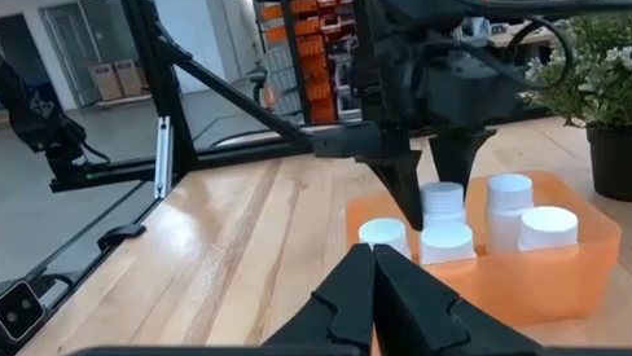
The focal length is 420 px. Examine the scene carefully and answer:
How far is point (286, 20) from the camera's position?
268.1 cm

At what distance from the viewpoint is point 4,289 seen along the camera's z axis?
0.386 meters

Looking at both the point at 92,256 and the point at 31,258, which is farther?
the point at 31,258

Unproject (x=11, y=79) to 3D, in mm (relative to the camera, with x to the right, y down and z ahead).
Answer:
(-481, -155, 670)

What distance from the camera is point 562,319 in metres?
0.286

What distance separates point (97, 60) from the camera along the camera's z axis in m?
4.407

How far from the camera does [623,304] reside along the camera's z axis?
29.1 cm

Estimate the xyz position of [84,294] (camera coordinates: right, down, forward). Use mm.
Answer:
(-247, 125, 448)

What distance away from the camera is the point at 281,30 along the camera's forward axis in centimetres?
279.6

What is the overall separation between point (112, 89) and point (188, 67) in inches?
169.93

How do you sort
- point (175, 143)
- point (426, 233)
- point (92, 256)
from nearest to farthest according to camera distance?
point (426, 233) → point (92, 256) → point (175, 143)

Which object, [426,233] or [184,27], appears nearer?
[426,233]

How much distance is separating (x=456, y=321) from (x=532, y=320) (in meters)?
0.269

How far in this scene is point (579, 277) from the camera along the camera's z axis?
266 mm

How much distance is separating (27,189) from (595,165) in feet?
13.382

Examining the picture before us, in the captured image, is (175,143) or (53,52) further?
(53,52)

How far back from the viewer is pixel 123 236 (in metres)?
0.565

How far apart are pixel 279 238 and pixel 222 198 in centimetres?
18.7

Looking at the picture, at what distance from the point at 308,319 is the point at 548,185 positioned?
1.118 ft

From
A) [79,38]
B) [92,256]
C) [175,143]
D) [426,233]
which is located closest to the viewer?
[426,233]

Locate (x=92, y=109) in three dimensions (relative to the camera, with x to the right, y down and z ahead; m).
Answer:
(-2.400, -0.736, 4.550)

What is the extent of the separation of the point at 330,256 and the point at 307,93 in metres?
2.504

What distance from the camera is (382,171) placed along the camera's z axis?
0.342 meters
